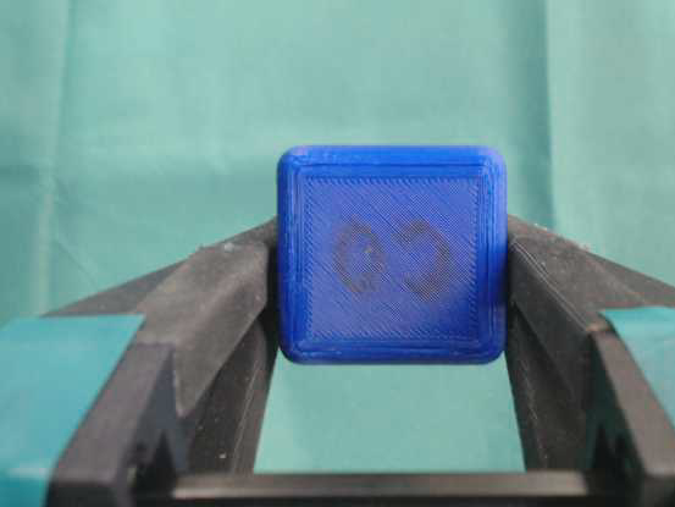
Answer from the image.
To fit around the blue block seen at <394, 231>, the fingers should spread 4.0 centimeters.
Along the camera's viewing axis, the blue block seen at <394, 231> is 13.9 centimeters out.
